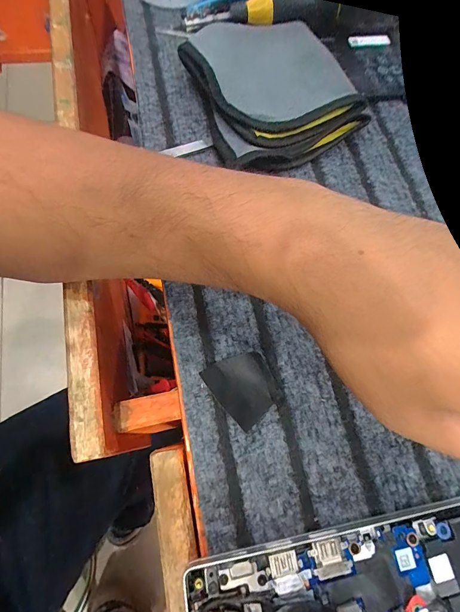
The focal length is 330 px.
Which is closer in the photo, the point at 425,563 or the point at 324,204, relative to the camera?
the point at 324,204

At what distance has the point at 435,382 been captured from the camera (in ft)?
0.355

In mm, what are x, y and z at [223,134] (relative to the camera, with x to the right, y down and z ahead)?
(-5, -124, 241)

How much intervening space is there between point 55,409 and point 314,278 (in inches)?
16.49

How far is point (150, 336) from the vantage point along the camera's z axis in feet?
1.062

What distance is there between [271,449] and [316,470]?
0.087ft

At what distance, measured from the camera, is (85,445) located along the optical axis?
6.90 inches

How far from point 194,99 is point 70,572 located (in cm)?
50.8

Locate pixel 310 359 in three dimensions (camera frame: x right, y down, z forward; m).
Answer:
(0.048, 0.033, 0.201)

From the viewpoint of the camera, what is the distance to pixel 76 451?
17.4 centimetres

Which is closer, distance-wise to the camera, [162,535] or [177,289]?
[162,535]

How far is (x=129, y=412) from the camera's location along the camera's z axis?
7.99 inches

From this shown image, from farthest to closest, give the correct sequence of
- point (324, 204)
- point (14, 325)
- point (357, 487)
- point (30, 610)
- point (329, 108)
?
point (14, 325), point (30, 610), point (329, 108), point (357, 487), point (324, 204)

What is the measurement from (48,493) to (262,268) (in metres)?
0.386

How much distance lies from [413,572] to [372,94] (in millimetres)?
335

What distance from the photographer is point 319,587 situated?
14.9 cm

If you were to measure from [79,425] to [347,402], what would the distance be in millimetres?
150

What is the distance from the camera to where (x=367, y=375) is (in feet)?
0.393

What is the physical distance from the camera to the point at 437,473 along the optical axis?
18.5cm

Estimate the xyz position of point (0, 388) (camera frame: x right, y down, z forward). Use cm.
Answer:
(-64.5, 23.3, 93.8)

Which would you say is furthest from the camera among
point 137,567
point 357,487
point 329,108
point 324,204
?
point 137,567

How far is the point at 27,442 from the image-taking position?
39.5cm

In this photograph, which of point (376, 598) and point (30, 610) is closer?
point (376, 598)
